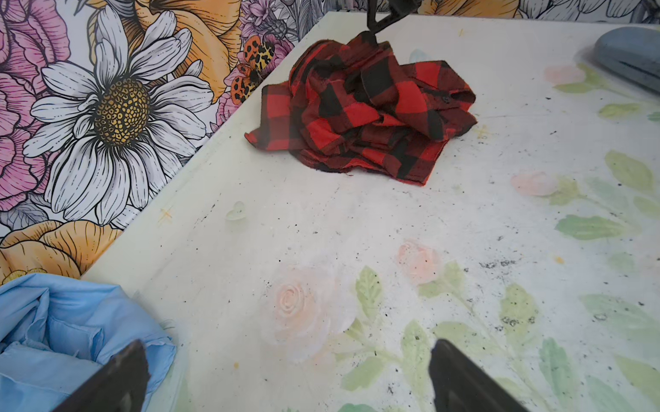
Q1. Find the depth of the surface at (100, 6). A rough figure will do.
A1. 35cm.

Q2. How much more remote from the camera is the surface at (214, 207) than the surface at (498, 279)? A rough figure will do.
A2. 13cm.

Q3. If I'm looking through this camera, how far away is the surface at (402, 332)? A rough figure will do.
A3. 31cm.

